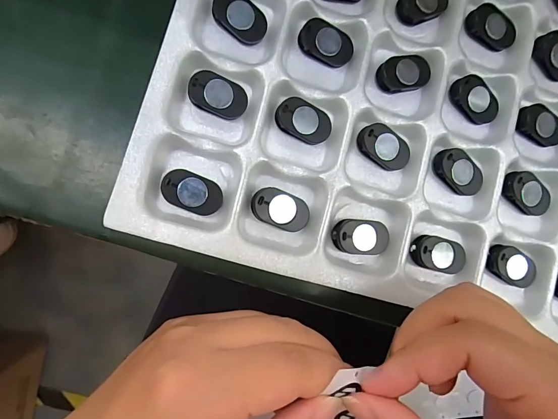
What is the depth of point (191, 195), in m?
0.171
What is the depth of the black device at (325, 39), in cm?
18.8
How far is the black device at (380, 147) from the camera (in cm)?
19.0
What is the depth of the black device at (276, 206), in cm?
17.9
